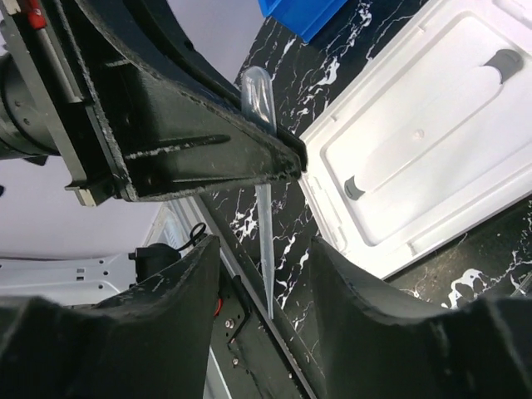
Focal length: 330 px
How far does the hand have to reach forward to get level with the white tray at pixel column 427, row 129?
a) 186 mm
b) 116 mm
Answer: a) 186 mm
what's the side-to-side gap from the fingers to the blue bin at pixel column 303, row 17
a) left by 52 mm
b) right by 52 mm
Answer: b) right by 52 mm
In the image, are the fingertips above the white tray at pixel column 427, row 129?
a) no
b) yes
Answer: a) no
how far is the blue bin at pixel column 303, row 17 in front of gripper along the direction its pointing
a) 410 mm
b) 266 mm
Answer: a) 410 mm
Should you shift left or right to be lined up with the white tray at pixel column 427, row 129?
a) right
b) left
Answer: a) right
